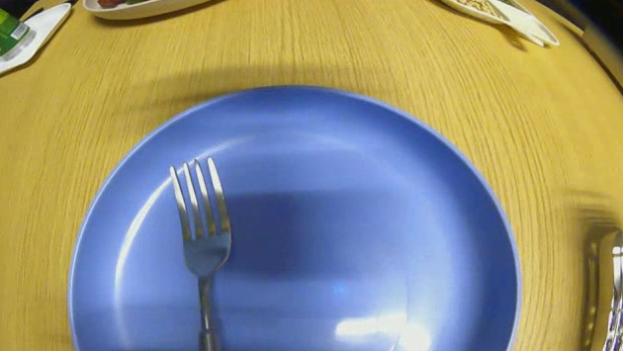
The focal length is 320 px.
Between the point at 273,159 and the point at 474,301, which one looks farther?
the point at 273,159

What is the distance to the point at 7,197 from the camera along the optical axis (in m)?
0.17

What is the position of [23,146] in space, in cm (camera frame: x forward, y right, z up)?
(18.9, -22.4, 4.7)

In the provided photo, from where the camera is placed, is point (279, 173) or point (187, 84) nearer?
point (279, 173)

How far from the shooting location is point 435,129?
0.18 metres

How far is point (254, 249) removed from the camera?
0.14 meters

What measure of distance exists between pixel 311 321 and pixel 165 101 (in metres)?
0.17

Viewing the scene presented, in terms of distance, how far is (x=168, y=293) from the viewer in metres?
0.13

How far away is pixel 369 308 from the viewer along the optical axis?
13.4 centimetres

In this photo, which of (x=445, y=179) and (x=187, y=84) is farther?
(x=187, y=84)

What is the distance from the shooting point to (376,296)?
0.14 m

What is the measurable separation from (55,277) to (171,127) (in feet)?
0.43

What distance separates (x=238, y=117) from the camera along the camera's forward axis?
157mm

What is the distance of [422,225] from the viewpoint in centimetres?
14.8

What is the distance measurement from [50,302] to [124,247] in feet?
0.26

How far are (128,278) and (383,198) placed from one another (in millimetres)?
134

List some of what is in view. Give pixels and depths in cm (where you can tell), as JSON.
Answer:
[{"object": "pale wooden table", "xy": [373, 39], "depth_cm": 21.1}, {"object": "fork", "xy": [203, 237], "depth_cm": 14.4}, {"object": "blue plate", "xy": [293, 286], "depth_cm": 13.9}, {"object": "small white tray", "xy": [31, 39]}]

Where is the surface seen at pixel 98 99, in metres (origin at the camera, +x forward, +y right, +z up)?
(0.199, -0.148, 0.076)
